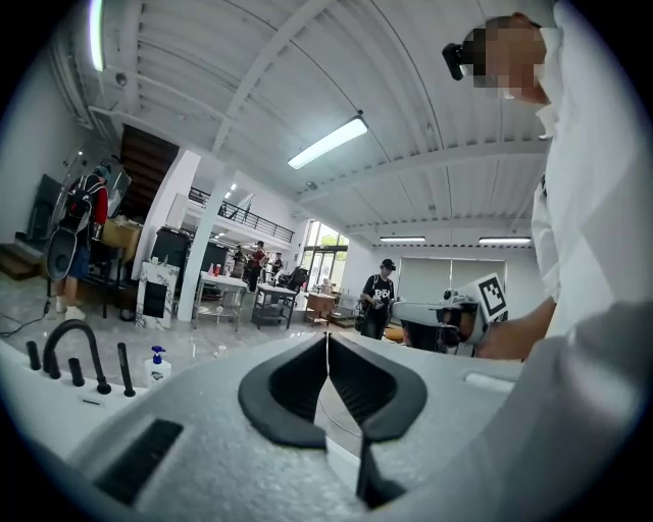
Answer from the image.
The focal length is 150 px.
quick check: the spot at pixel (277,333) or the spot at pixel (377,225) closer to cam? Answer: The spot at pixel (277,333) is closest.
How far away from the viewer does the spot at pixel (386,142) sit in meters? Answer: I'd estimate 1.62m.
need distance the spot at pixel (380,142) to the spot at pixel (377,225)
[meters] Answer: 2.58m or so.
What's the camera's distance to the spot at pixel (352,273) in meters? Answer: The depth is 5.43m.
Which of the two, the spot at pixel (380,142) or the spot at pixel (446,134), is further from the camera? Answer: The spot at pixel (380,142) sits farther back.
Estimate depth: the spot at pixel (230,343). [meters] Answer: About 1.79m.
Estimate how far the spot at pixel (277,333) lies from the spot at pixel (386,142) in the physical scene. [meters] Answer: I get 3.45m.
